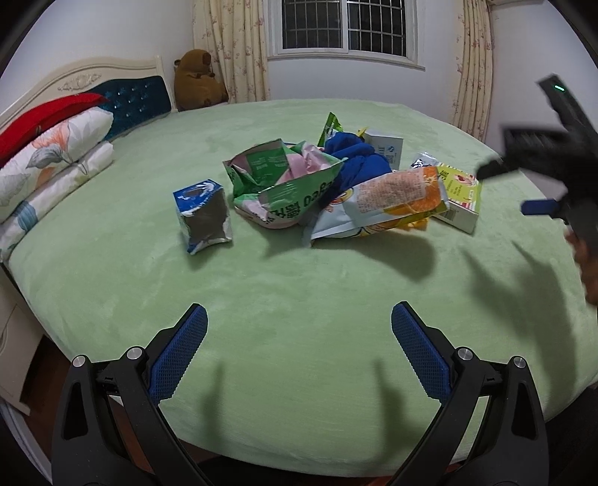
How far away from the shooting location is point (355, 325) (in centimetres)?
14.8

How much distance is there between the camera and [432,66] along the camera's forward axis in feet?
4.484

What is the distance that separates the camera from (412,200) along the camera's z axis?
0.150 m

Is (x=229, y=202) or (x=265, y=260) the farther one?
(x=229, y=202)

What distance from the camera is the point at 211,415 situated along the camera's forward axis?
0.102 meters

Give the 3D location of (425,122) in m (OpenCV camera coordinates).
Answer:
(0.514, -0.502, 0.751)

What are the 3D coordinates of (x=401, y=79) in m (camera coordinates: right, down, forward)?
(0.914, -1.489, 1.545)

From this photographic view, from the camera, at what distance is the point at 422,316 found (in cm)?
14.7

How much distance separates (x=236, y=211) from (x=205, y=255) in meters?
0.077

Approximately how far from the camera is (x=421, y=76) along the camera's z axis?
4.819 ft

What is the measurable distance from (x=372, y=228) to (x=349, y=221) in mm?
21

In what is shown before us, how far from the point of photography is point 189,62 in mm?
1372

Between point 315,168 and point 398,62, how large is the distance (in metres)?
2.193

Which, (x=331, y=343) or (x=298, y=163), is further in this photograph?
(x=298, y=163)

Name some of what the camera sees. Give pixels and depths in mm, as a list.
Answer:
- crumpled green bag [284,183]: 177 mm
- torn blue-and-silver carton [204,215]: 185 mm
- orange snack bag [389,202]: 165 mm
- blue cloth [355,161]: 233 mm

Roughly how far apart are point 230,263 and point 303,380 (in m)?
0.119

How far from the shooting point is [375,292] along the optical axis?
0.168m

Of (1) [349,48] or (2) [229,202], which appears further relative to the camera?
(1) [349,48]
